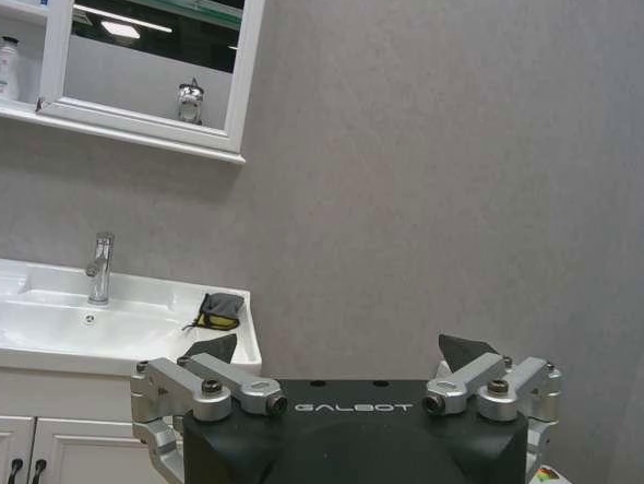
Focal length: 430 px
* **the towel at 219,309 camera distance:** 41.7 inches
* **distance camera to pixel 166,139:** 39.8 inches
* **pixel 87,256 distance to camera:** 43.4 inches
